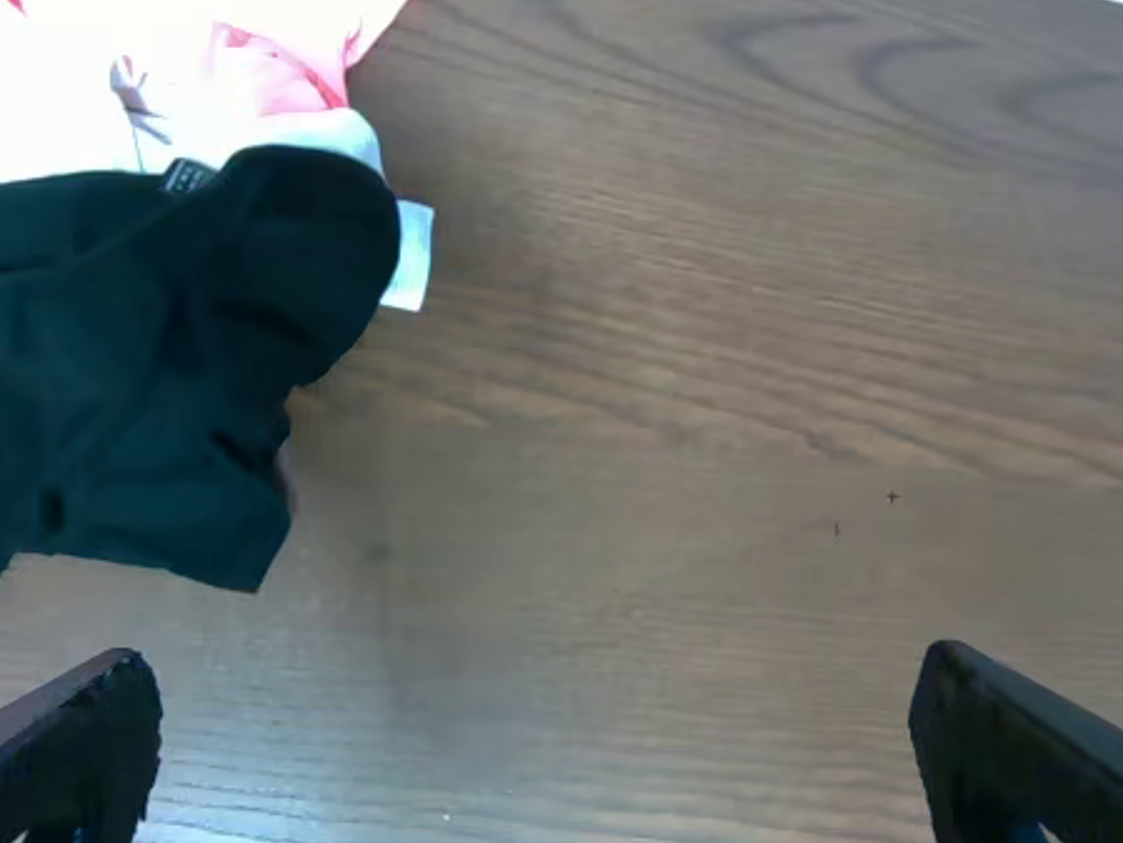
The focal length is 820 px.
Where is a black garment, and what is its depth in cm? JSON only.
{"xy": [16, 356], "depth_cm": 29.4}
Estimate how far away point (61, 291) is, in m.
0.297
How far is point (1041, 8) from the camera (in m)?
0.548
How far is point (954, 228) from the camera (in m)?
0.479
